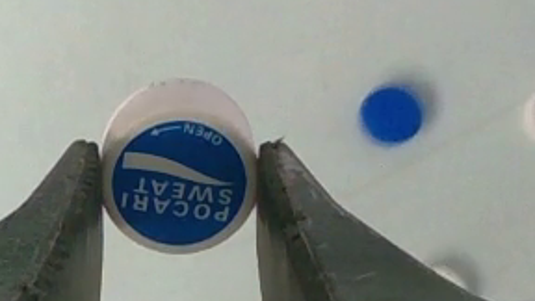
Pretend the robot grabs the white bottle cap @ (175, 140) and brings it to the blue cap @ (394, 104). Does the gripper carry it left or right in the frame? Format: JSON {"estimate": "right"}
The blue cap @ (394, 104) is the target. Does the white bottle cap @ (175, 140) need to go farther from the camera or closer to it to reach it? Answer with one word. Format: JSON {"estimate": "farther"}
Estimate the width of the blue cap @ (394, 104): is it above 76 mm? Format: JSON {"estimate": false}
